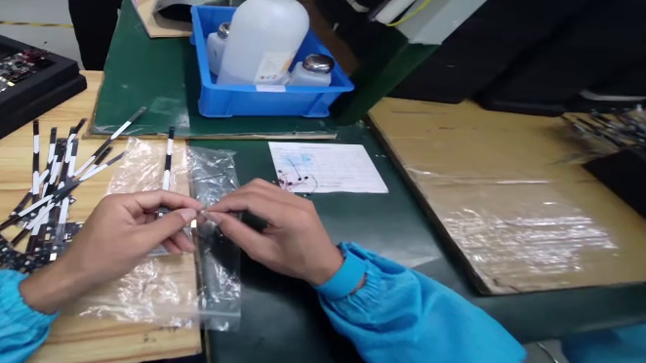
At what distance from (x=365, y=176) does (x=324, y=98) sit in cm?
15.4

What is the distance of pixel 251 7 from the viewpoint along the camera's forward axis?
304 mm

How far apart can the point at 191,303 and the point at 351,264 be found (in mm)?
153

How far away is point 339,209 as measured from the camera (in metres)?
0.438

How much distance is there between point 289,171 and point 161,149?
0.176 meters

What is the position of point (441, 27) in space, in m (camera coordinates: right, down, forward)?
(0.128, -0.216, 0.349)

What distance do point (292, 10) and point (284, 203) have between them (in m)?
0.275

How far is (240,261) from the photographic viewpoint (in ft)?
1.093

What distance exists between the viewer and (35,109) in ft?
1.012

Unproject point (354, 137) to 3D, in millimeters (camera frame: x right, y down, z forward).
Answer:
(50, -90, 523)

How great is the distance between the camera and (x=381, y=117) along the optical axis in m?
0.555

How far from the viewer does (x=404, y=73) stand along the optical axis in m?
0.418

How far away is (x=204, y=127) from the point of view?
0.400 metres

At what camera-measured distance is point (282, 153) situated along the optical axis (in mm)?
445

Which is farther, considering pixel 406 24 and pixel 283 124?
pixel 283 124

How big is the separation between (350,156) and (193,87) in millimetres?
277

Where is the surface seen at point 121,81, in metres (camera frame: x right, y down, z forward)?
(-0.296, -0.193, 0.383)

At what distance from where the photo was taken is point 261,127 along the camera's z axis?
43.3 cm

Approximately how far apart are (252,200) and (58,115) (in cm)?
33.0
